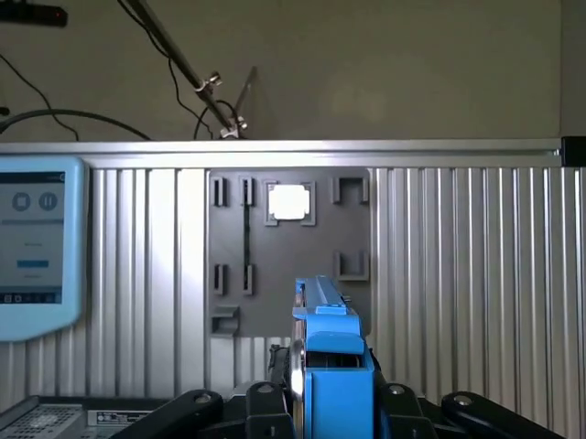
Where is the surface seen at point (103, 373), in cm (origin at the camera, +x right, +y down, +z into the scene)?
(-24.8, 19.7, 46.8)

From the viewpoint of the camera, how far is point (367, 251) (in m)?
0.451

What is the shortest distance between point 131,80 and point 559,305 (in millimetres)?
1433

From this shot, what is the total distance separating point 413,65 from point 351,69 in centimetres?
22.7

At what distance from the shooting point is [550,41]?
1.288m

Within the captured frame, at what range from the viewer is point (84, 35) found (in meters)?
1.349

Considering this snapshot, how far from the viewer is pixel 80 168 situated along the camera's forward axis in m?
0.442

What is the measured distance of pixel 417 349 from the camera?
46.2 centimetres

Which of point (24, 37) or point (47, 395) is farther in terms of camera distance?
point (24, 37)

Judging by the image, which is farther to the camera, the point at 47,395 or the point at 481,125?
the point at 481,125

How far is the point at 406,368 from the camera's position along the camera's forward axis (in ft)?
1.520

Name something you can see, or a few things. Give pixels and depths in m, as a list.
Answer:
- holder (302, 261): 0.461 m
- disk (298, 369): 0.111 m
- table (458, 274): 0.462 m

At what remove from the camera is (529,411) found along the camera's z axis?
0.456 m

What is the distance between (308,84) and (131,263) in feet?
3.398

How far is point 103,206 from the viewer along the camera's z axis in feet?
1.560

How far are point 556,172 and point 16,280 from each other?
699mm

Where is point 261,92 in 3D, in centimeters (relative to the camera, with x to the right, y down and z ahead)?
(-11.2, -47.5, 130.3)

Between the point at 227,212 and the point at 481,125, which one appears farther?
the point at 481,125
